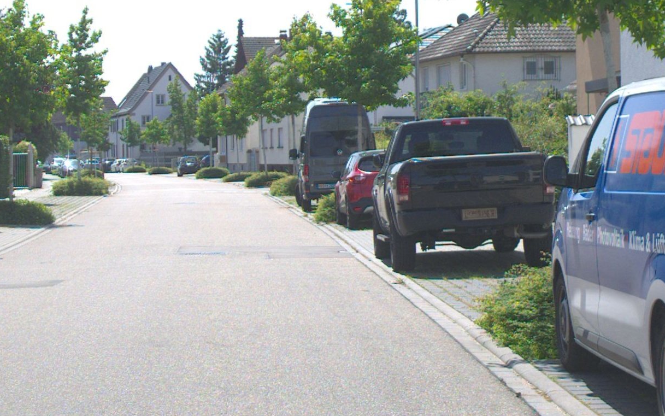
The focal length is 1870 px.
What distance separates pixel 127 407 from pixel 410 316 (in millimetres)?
6666

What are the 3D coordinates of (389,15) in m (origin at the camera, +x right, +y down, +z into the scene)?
(1.30, -4.36, 42.77)

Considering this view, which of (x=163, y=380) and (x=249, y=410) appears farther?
(x=163, y=380)

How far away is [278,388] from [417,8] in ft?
102

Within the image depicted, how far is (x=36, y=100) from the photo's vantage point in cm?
4421

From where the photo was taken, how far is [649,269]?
32.6 feet

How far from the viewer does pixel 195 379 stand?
12459mm

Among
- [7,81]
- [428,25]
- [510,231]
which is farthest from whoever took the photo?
[428,25]

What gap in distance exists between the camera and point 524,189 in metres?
23.0

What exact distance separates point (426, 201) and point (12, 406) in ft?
40.3

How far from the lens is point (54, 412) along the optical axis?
10855 millimetres

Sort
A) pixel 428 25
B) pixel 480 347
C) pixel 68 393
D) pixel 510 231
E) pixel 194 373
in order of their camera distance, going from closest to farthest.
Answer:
pixel 68 393
pixel 194 373
pixel 480 347
pixel 510 231
pixel 428 25

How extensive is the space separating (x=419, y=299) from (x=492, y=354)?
18.0 feet

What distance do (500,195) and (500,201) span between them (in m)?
0.08

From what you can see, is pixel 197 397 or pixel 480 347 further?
pixel 480 347

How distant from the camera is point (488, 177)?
903 inches

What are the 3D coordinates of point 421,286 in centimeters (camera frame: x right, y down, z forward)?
(104, 90, 2181)

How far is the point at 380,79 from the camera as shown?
4268 centimetres

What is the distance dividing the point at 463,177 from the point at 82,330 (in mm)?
8197

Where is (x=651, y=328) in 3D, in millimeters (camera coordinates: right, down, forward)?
(1684, 632, 9989)

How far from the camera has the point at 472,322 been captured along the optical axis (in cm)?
1655

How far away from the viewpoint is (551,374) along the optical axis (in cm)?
1272

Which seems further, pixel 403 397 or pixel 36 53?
pixel 36 53
